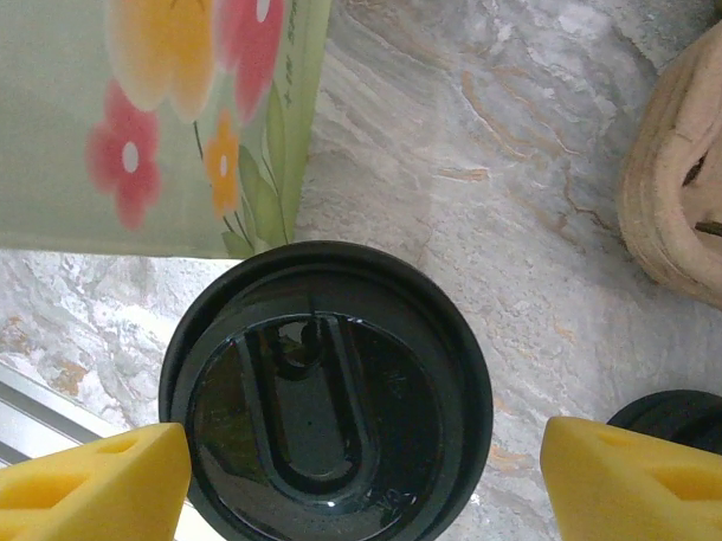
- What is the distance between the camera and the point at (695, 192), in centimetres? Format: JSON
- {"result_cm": 19.0}
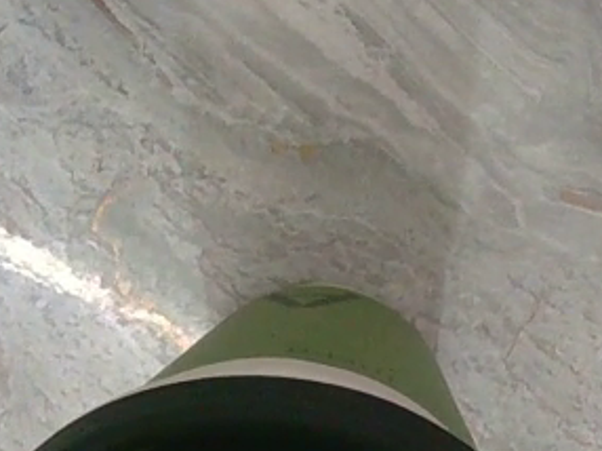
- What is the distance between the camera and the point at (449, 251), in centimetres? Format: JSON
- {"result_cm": 21.0}
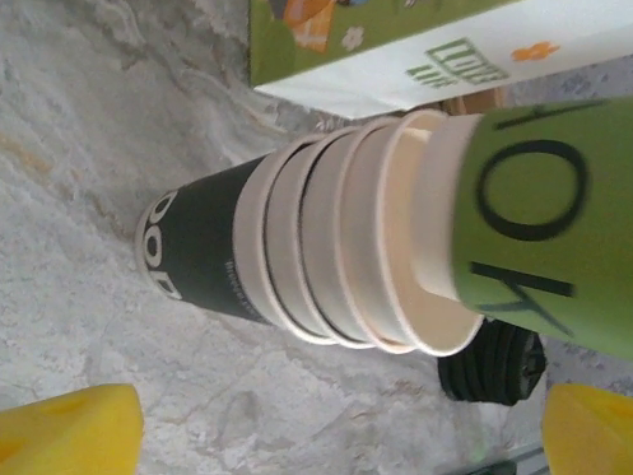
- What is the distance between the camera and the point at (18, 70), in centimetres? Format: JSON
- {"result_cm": 22.3}
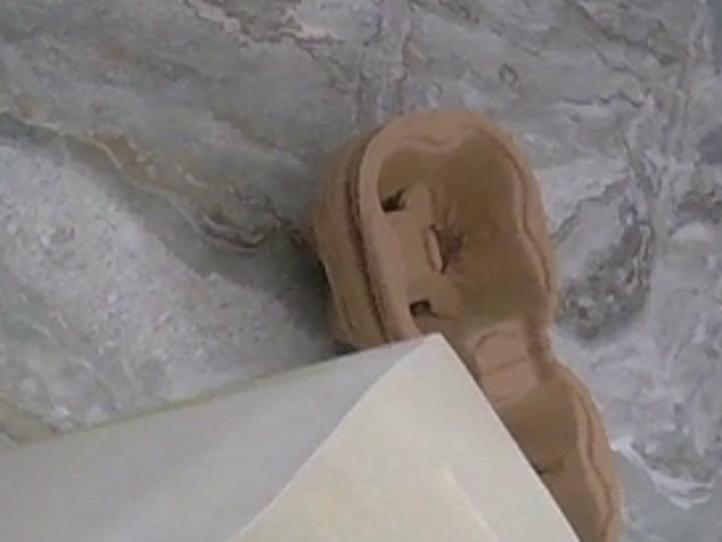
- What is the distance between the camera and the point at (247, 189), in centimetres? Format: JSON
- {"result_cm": 45.1}
